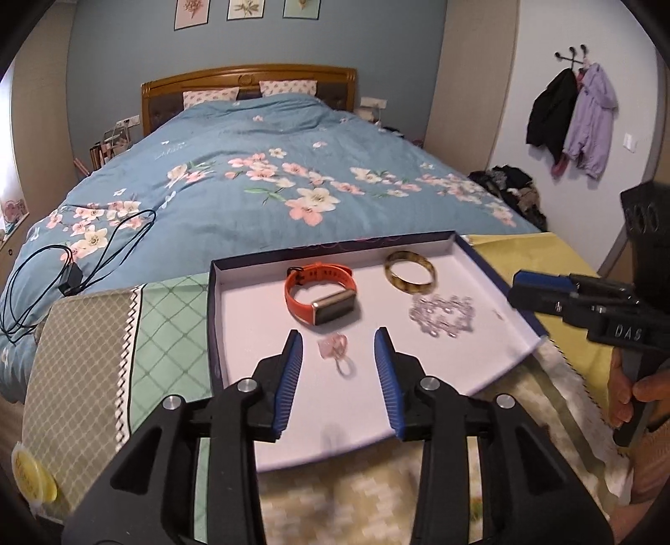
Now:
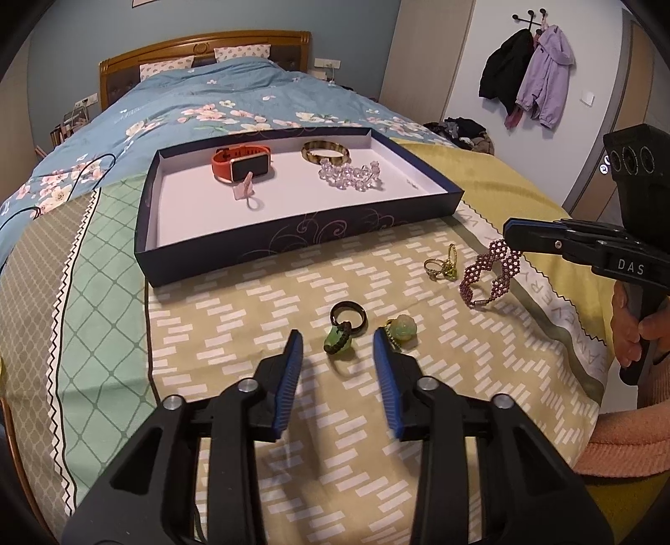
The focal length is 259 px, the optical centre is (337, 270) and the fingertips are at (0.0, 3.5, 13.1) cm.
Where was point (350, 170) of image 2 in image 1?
[440, 304]
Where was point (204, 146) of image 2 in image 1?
[271, 259]
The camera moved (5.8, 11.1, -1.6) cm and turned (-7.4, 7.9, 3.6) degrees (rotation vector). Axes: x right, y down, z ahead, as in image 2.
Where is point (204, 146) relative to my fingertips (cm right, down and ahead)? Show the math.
Same point in image 1: (271, 259)
Lens distortion: too large to triangulate
Estimated depth ≈ 25.2 cm
Right of the camera ≈ -15.9 cm
Down from the camera ≈ -14.7 cm
Offset = (right, down, depth) - fingertips = (-15.9, -14.7, 25.2) - (0.0, 3.5, 13.1) = (-15.9, -18.2, 12.1) cm
Would closing now pinch that exact spot? no
